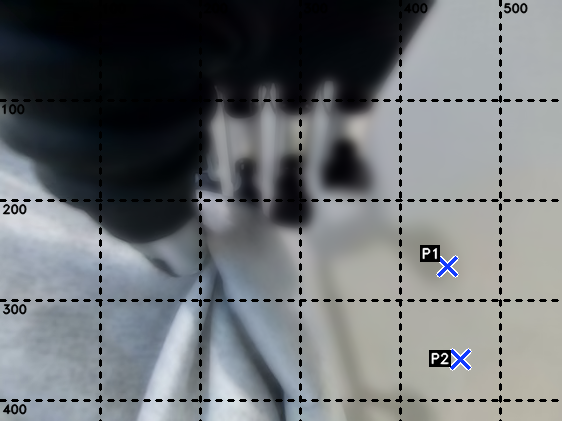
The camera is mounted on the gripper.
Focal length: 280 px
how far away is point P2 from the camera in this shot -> 27.5cm
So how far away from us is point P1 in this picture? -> 28.0cm
